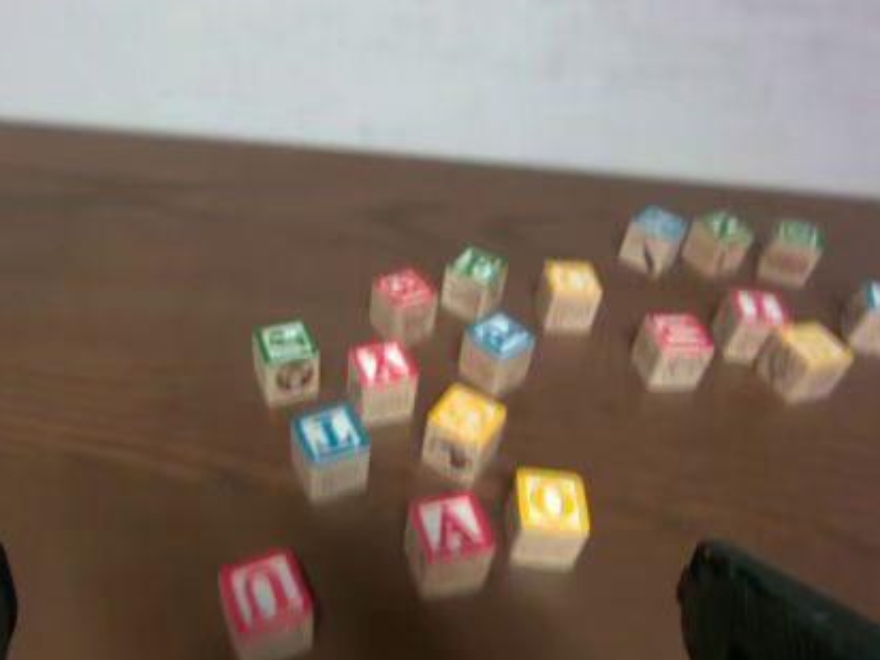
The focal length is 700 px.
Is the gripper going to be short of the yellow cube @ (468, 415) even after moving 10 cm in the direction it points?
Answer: Yes
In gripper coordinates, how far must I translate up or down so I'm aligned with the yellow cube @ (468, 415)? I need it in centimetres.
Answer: Go 11.4 cm down.
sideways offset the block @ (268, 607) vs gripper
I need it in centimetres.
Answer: 2.8 cm to the left, more or less.
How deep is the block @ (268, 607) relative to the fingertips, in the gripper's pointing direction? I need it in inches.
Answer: The block @ (268, 607) is 4.8 in ahead.
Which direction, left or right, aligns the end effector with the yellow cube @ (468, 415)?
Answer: Right, as far as I can tell.
